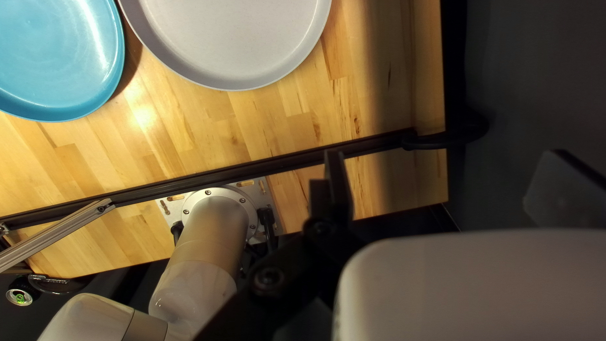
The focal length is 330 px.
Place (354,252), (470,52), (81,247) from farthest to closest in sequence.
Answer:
(81,247), (470,52), (354,252)

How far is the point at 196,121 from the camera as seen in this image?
0.49m

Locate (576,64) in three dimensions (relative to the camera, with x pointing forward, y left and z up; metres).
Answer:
(0.347, -0.287, 0.109)

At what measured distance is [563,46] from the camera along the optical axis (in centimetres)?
35.8

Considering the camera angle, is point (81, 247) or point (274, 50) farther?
point (81, 247)

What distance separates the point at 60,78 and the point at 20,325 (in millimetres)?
650

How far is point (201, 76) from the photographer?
444 mm

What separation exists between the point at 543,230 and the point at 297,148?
0.44 metres

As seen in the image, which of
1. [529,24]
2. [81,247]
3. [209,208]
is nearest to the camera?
[529,24]

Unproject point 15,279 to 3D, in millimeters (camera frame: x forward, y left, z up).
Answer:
(681, 579, -224)

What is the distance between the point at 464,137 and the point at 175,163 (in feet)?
1.40

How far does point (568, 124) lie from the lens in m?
0.38

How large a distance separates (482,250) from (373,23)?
16.17 inches

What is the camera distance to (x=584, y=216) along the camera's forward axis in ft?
0.39

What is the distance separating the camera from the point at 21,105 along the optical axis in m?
0.46

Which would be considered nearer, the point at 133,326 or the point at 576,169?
the point at 576,169

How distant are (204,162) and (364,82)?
0.27 m

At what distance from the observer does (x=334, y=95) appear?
0.47m

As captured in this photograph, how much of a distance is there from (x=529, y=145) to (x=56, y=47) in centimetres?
63.6

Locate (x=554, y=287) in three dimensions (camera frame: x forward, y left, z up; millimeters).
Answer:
(65, -50, -23)

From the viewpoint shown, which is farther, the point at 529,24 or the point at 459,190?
the point at 459,190

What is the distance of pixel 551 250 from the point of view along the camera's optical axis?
7.3 cm

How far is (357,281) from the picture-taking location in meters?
0.07
